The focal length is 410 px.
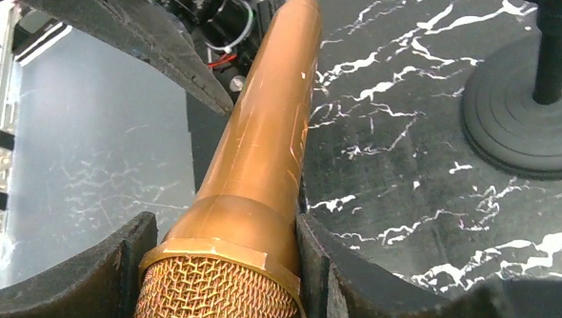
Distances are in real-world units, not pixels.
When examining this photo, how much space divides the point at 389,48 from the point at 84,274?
0.366 m

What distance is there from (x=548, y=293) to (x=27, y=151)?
75.0cm

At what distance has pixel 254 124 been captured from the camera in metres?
0.153

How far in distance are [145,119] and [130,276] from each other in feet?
1.458

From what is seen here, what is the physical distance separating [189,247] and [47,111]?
0.661m

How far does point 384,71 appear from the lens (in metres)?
0.392

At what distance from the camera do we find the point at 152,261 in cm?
10.6

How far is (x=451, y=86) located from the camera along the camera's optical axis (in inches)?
14.17

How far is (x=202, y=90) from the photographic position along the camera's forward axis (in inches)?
6.66

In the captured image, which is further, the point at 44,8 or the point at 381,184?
the point at 381,184

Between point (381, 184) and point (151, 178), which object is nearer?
point (381, 184)

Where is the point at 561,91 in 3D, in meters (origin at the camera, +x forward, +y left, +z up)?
(0.293, -0.187, 0.045)

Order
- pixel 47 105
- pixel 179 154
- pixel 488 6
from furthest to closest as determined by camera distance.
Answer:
pixel 47 105 > pixel 179 154 > pixel 488 6

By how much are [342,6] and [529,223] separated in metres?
0.267

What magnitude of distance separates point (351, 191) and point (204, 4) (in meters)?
0.220

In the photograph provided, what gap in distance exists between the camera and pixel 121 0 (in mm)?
153

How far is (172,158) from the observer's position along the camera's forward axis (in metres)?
0.481

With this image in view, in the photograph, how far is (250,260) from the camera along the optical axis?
0.101 meters

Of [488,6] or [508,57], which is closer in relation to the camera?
[508,57]

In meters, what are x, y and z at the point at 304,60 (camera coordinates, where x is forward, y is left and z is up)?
(0.197, -0.010, 0.046)

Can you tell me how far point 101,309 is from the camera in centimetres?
8.9

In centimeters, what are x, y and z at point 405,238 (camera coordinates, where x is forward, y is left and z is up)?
(33.8, -9.9, -6.4)

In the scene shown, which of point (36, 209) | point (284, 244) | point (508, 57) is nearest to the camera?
point (284, 244)
